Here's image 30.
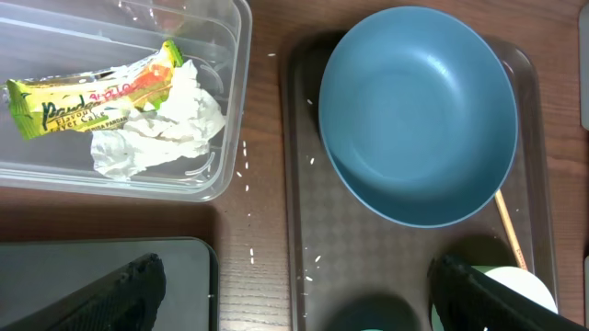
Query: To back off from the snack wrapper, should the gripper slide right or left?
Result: right
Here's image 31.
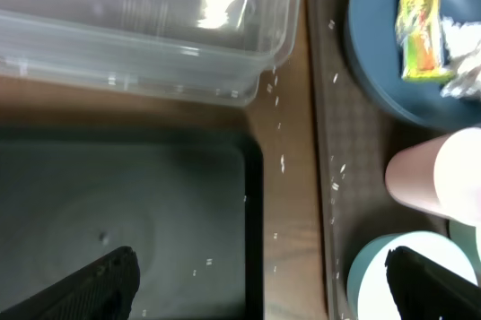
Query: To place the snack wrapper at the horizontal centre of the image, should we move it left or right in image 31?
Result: left
